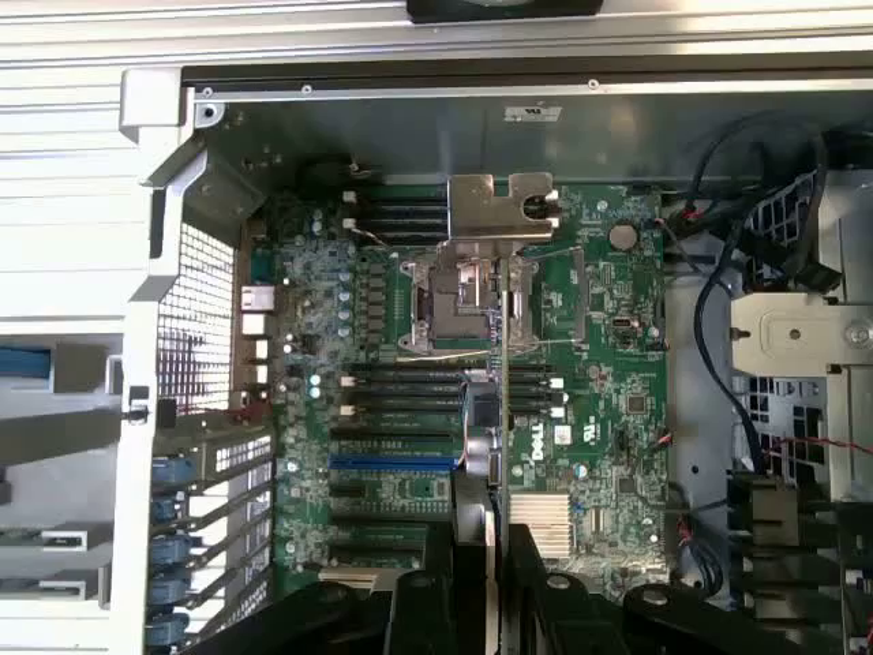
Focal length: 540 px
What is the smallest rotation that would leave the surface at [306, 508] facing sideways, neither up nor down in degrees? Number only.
88
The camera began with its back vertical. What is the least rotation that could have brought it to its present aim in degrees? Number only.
82
